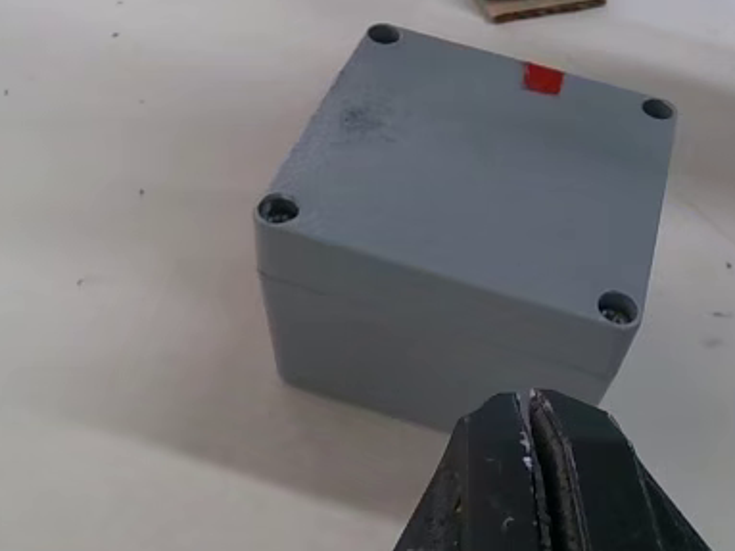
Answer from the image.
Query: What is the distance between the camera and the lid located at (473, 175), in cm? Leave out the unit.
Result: 15.7
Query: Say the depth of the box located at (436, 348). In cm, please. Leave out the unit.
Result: 15.6
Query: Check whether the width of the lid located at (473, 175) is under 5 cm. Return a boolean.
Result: false
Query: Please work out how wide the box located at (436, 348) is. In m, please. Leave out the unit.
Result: 0.074
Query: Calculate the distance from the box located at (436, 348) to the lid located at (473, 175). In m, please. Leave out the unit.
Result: 0.037
